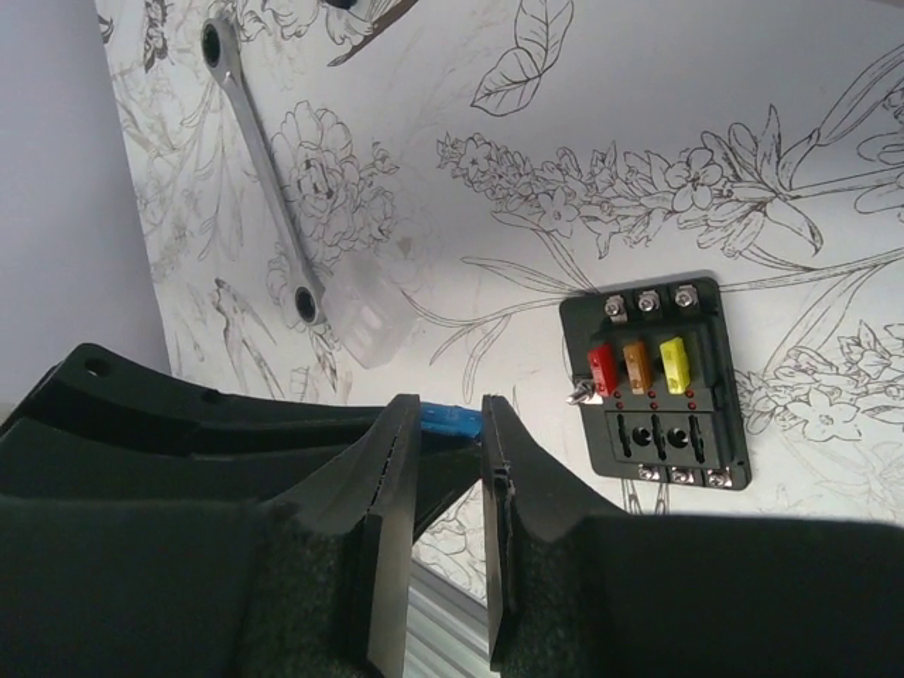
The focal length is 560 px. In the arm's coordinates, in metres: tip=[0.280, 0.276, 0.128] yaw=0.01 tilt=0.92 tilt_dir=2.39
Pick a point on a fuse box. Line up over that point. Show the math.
Fuse box: at (654, 394)
Going straight down, the gripper lands at: (620, 333)
Gap right in the image: about 0.015 m
Gap up in the image: about -0.022 m
Image right, in the arm's axes = (cos(yaw), sin(yaw)) = (cos(0.01), sin(0.01)) = (1.000, 0.010)
Image up, in the arm's axes = (-sin(yaw), cos(yaw)) = (-0.010, 1.000)
Move = gap right * image right + gap up * image up = 0.015 * (1.000, 0.010) + (-0.022) * (-0.010, 1.000) = (0.015, -0.022) m
Goal = tip + move = (0.280, 0.276) + (0.015, -0.022) = (0.295, 0.254) m
Distance to move = sqrt(0.015^2 + (-0.022)^2) = 0.027 m
Already lined up (within 0.02 m)? 0.027 >= 0.02, so no
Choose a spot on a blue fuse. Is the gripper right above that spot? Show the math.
Blue fuse: at (447, 420)
Going straight down, the gripper lands at: (620, 333)
Gap right in the image: about -0.007 m
Gap up in the image: about -0.009 m
Image right, in the arm's axes = (cos(yaw), sin(yaw)) = (cos(0.01), sin(0.01)) = (1.000, 0.010)
Image up, in the arm's axes = (-sin(yaw), cos(yaw)) = (-0.010, 1.000)
Move = gap right * image right + gap up * image up = -0.007 * (1.000, 0.010) + (-0.009) * (-0.010, 1.000) = (-0.007, -0.009) m
Goal = tip + move = (0.280, 0.276) + (-0.007, -0.009) = (0.273, 0.267) m
Distance to move = sqrt((-0.007)^2 + (-0.009)^2) = 0.011 m
Lined up (within 0.02 m)? 0.011 < 0.02, so yes
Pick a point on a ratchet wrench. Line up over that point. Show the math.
Ratchet wrench: at (218, 34)
Going straight down, the gripper lands at: (620, 333)
Gap right in the image: about -0.333 m
Gap up in the image: about 0.158 m
Image right, in the arm's axes = (cos(yaw), sin(yaw)) = (cos(0.01), sin(0.01)) = (1.000, 0.010)
Image up, in the arm's axes = (-sin(yaw), cos(yaw)) = (-0.010, 1.000)
Move = gap right * image right + gap up * image up = -0.333 * (1.000, 0.010) + 0.158 * (-0.010, 1.000) = (-0.335, 0.155) m
Goal = tip + move = (0.280, 0.276) + (-0.335, 0.155) = (-0.055, 0.431) m
Distance to move = sqrt((-0.335)^2 + 0.155^2) = 0.369 m
Already lined up (within 0.02 m)? 0.369 >= 0.02, so no
